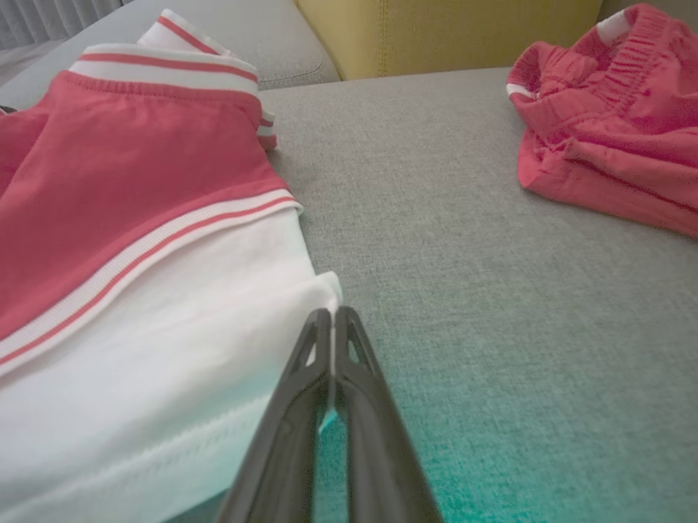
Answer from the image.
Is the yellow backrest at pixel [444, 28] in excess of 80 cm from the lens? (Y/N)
N
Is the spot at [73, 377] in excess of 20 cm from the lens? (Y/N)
N
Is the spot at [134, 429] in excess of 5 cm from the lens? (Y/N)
Y
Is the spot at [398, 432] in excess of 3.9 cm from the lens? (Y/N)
Y
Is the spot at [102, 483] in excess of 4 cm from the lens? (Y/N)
Y
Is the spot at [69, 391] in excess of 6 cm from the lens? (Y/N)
Y
